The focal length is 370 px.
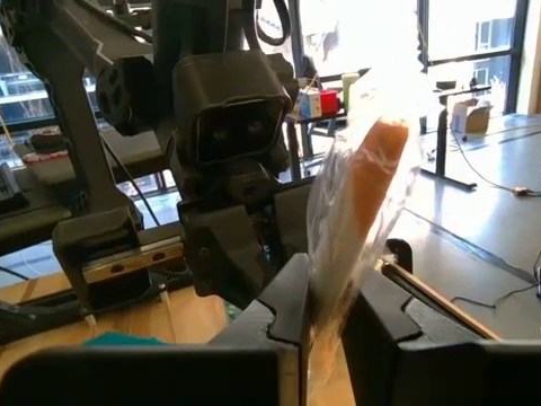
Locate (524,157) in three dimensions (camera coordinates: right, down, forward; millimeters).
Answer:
(2431, -437, 3336)

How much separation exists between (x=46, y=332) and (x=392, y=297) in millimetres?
607

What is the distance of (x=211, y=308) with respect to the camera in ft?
1.777

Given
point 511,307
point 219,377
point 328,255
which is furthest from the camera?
point 511,307

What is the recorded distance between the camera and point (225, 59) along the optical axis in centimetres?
18.4

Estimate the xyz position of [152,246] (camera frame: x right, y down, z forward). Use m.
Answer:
(-0.063, 0.023, 0.201)

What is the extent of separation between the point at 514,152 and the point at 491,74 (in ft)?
4.785

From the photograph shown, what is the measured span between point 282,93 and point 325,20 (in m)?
3.778

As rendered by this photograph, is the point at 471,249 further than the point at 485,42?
No

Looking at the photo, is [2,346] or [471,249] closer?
[2,346]

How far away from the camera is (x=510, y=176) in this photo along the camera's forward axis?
9.745 ft

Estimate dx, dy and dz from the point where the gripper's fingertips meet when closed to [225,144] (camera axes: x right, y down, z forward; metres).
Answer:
(-0.040, -0.049, 0.085)

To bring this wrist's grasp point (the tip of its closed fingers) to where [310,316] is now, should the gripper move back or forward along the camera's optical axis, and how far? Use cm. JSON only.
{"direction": "back", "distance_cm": 2.6}

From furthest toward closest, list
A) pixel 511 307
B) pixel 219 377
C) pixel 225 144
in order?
1. pixel 511 307
2. pixel 225 144
3. pixel 219 377

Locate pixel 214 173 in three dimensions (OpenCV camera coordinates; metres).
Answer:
(-0.029, -0.016, 0.198)

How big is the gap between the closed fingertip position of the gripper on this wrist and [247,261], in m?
0.069

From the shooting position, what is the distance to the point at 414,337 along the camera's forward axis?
5.8 centimetres

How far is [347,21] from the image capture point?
11.795 ft

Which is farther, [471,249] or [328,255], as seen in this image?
[471,249]

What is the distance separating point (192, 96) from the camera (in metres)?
0.177

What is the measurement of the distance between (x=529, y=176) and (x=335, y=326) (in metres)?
3.566

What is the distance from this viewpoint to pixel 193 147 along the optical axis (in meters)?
0.187

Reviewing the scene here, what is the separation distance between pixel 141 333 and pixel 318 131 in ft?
10.036

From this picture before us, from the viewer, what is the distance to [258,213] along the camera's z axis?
0.200 m

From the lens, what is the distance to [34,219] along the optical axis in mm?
794

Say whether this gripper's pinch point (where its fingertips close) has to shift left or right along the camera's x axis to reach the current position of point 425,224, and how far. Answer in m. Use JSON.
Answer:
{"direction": "right", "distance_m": 1.062}

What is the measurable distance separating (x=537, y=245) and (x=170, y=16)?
2484 mm
